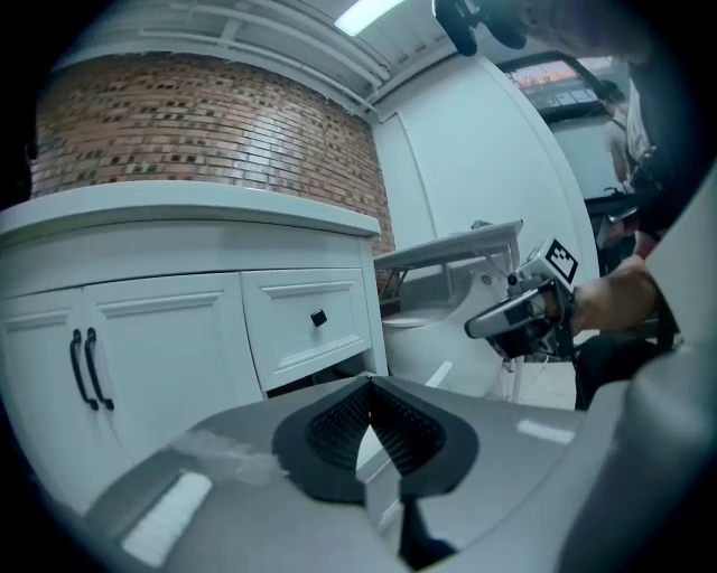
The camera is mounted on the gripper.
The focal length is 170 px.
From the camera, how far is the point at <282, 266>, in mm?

About 314 mm from the camera.

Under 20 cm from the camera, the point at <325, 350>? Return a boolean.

False

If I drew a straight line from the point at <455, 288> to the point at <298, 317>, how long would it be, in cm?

~110.1 cm

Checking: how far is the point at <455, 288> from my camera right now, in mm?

It's 1096 mm away.

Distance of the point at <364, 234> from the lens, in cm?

46.6 cm or so.

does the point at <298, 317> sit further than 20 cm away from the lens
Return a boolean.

True

